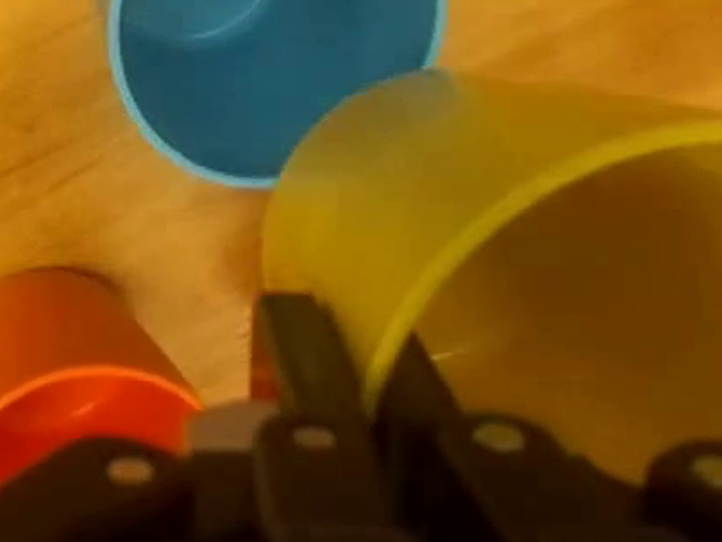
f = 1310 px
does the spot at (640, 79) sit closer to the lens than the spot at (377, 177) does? no
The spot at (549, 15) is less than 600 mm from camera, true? yes
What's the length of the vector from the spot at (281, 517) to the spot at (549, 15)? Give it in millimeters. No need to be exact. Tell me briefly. About 325 mm, straight-line.
